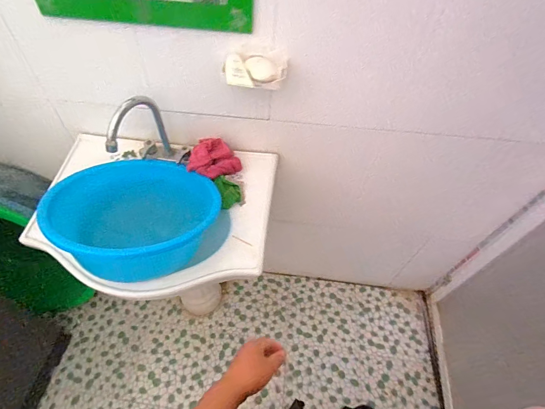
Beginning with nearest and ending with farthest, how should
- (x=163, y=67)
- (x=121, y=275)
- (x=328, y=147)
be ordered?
1. (x=121, y=275)
2. (x=163, y=67)
3. (x=328, y=147)

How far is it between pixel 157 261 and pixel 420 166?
107.3 centimetres

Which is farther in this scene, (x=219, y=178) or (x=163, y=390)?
(x=163, y=390)

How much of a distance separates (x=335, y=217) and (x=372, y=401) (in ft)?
2.532

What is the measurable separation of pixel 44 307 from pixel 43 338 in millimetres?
123

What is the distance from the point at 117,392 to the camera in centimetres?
115.2

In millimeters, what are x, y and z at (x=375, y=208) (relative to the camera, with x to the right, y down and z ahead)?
(466, 15, 1484)

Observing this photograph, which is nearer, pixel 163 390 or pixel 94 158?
pixel 94 158

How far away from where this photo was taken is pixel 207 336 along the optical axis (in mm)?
1301

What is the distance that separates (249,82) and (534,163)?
0.873 m

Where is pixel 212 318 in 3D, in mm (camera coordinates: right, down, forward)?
(-264, 495, 1345)

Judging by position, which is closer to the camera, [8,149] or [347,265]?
[8,149]

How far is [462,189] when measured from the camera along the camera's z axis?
1.212m

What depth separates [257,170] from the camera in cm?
84.5

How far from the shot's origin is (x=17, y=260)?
122.5cm

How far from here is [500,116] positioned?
3.267ft

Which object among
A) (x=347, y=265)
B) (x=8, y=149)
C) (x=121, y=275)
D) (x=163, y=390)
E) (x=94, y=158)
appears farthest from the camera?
(x=347, y=265)

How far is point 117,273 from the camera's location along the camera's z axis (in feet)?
2.083

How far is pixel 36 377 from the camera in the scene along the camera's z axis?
3.747ft

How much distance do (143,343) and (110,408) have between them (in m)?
0.241

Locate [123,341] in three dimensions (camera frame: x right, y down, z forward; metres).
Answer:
(-0.625, 0.569, 1.259)

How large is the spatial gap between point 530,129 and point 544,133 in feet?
0.122

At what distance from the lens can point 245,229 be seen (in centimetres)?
75.9
